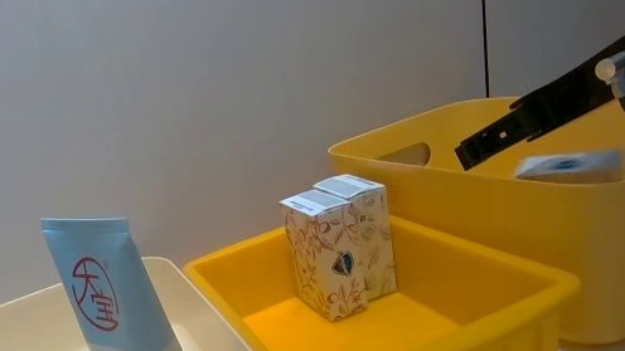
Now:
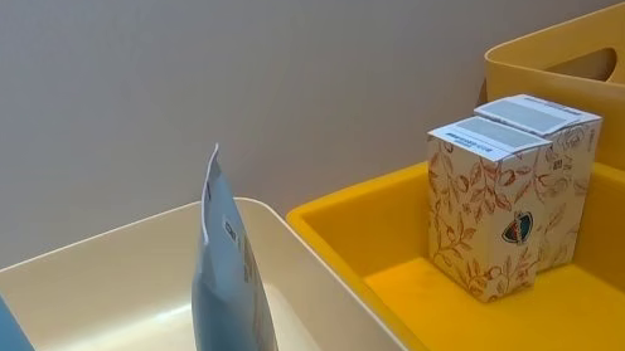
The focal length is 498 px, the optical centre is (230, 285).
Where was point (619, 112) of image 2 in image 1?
[396, 182]
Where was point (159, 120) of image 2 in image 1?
[86, 203]
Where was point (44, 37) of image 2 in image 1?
out of view
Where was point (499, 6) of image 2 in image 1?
[334, 117]
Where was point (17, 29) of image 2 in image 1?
out of view
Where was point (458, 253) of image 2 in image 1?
[311, 287]
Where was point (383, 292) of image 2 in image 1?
[264, 323]
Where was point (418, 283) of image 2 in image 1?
[290, 315]
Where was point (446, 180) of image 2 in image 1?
[294, 234]
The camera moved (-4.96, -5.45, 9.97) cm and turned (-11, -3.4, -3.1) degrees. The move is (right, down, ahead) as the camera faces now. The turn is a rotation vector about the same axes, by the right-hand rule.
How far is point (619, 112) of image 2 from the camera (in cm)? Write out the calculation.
In image 1: (396, 182)
Lens distortion: small
With the camera's turn undone = (396, 182) rotated by (11, 3.4, 3.1) degrees = (449, 84)
Shift in x = 449 - 619 = -170 px
Pixels from centre = 449 - 230 = 219 px
Depth = (focal length × move right - pixels from centre × move ahead) / shift = (498 × (-4.96) - 219 × 9.97) / (-170) = (-2470.08 - 2183.43) / (-170) = -4653.51 / (-170) = 27.4 cm
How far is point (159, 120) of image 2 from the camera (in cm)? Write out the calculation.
In image 1: (86, 203)
Lens distortion: small
With the camera's turn undone = (86, 203) rotated by (11, 3.4, 3.1) degrees = (118, 95)
Shift in x = 118 - 159 = -41 px
Pixels from centre = 118 - 230 = -112 px
Depth = (focal length × move right - pixels from centre × move ahead) / shift = (498 × (-4.96) - (-112) × 9.97) / (-41) = (-2470.08 - (-1116.64)) / (-41) = -1353.44 / (-41) = 33.0 cm
